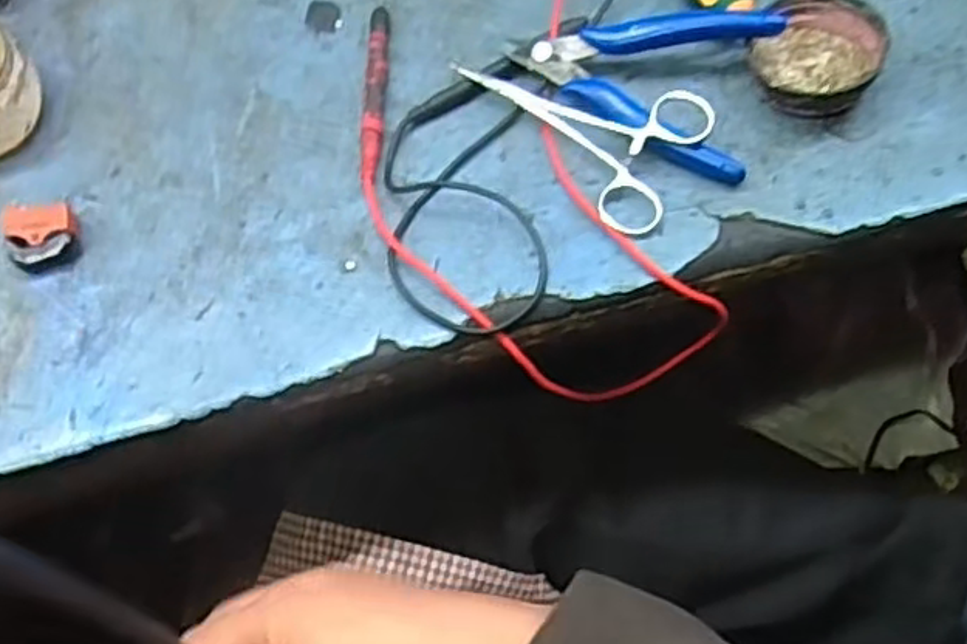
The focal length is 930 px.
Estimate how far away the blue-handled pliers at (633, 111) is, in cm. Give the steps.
Opposite edges: (509, 56), (785, 19)
Physical size across the line of sight ≈ 12.9 cm
Apparent size = √((785 − 509)² + (56 − 19)²) = 278 px
Distance from the camera = focal length × physical size / apparent size = 930 × 12.9 / 278 = 43.2 cm
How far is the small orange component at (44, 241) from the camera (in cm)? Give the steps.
Opposite edges: (0, 229), (79, 229)
Physical size across the line of sight ≈ 3.4 cm
Apparent size = 79 − 0 = 79 px
Distance from the camera = focal length × physical size / apparent size = 930 × 3.4 / 79 = 40.0 cm
